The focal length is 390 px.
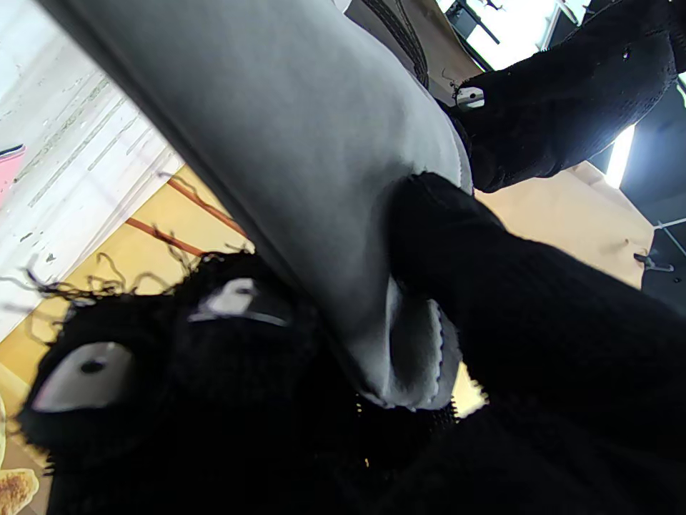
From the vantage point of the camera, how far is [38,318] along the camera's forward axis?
459 millimetres

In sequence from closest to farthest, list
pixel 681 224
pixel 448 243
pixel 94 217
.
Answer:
pixel 448 243 < pixel 94 217 < pixel 681 224

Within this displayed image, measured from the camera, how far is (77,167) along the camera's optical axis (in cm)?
30.0

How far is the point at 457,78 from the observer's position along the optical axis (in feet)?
3.280

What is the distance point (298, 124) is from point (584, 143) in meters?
0.213

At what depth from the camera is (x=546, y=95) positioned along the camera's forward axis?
0.713 ft

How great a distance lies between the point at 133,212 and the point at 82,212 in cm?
18.3

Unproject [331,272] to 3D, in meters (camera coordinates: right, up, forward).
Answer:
(-0.003, -0.003, 0.084)

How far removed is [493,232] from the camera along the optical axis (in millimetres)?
78

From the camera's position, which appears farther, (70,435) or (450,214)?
(450,214)

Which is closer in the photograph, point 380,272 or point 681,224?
point 380,272

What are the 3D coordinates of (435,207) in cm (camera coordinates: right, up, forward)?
(2.0, 1.1, 8.7)

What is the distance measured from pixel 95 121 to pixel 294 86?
0.895 feet

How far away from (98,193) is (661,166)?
151.25 inches

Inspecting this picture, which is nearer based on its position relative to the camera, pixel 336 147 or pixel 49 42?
pixel 336 147

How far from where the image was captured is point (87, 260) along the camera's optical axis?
0.505m

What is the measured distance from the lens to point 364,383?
3.49 inches

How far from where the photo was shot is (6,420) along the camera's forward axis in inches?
16.20

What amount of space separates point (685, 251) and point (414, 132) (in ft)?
13.412

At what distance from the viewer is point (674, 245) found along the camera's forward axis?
10.667 ft

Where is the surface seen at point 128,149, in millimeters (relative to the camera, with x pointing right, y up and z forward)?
(-211, 106, 367)

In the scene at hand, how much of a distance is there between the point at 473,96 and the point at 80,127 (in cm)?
26.3

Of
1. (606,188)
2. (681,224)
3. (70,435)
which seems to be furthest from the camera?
(681,224)
